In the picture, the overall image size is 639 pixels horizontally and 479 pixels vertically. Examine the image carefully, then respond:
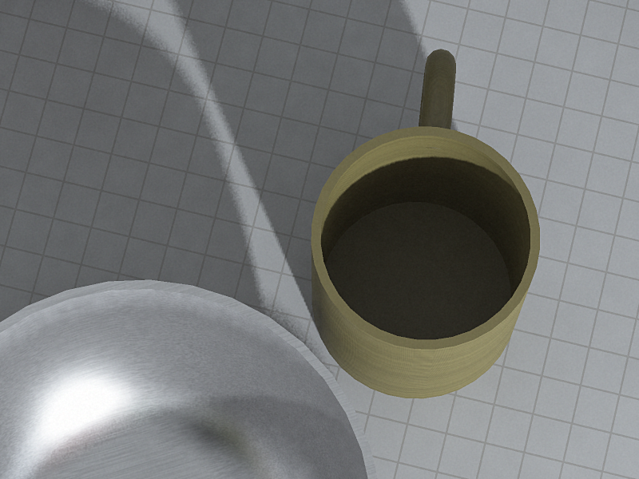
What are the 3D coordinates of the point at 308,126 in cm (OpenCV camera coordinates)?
(-0.4, -4.0, 91.2)

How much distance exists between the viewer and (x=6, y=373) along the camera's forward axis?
85.5 centimetres

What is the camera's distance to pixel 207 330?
85.7 cm

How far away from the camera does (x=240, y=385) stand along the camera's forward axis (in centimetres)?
86.9

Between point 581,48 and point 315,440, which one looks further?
point 581,48

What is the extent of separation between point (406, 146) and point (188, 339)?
10.1 cm

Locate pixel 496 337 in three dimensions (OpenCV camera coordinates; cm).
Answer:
(5.6, 3.1, 82.9)

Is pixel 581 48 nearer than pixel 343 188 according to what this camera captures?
No

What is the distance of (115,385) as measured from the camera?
877 mm

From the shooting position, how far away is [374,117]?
2.995ft

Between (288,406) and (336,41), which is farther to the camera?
(336,41)

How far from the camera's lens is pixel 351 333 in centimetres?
82.2

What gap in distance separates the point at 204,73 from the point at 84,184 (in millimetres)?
58

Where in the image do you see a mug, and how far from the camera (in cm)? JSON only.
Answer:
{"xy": [422, 252], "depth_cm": 89.8}

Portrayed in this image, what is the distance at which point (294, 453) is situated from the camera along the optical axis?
0.866 m

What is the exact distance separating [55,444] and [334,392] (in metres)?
0.107

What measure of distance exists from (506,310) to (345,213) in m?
0.089

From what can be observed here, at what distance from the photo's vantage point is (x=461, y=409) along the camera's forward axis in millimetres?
889
